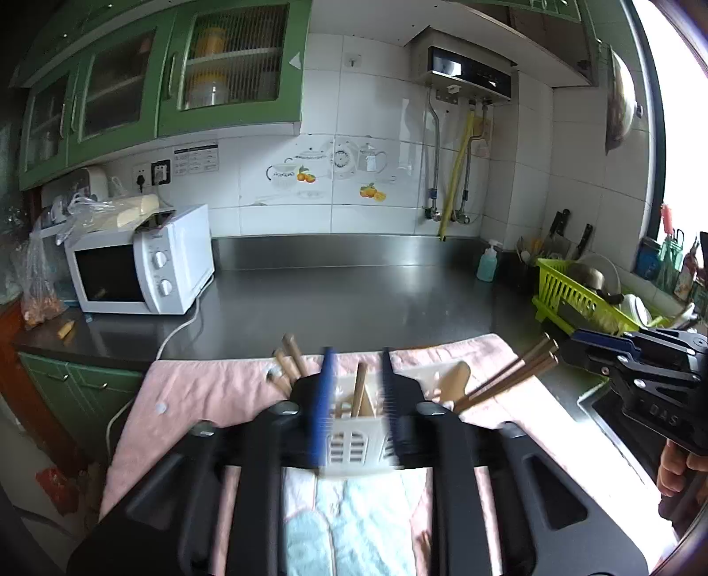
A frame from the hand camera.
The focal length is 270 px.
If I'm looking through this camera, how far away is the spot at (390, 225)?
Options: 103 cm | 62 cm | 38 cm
103 cm
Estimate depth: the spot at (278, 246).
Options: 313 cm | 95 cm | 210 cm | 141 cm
95 cm
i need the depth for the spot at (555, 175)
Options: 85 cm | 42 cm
85 cm
